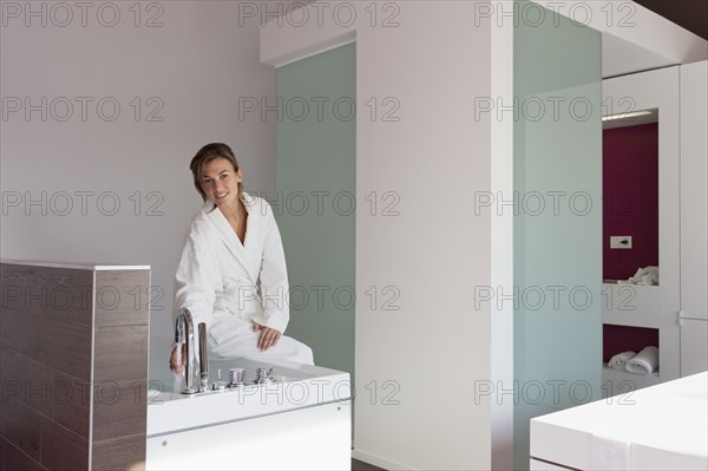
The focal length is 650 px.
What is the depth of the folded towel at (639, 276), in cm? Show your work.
Edge pixels: (617, 281), (659, 281)
Real size ≈ 26.7 cm
Apparent size = 659 − 617 = 42 px
Distance = focal length × real size / apparent size = 650 × 26.7 / 42 = 413.2 cm
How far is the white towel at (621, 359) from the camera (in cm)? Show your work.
Edge pixels: (606, 365), (636, 352)
Real size ≈ 20.6 cm
Apparent size = √((636 − 606)² + (365 − 352)²) = 33 px
Distance = focal length × real size / apparent size = 650 × 20.6 / 33 = 405.8 cm
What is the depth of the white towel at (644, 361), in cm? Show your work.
Edge pixels: (625, 363), (658, 363)
Real size ≈ 20.6 cm
Apparent size = 658 − 625 = 33 px
Distance = focal length × real size / apparent size = 650 × 20.6 / 33 = 405.8 cm
